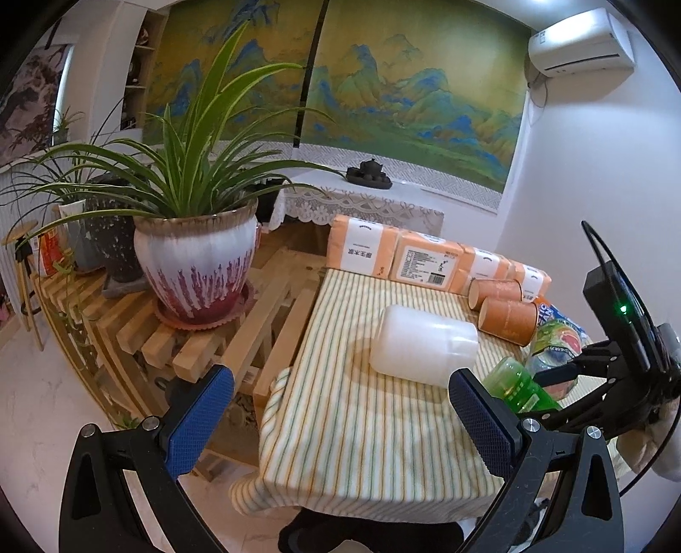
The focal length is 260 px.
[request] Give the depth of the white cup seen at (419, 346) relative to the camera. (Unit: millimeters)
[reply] It's roughly 225 mm from the lens.
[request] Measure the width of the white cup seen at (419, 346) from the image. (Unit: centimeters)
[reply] I'd put it at 6.7 cm.
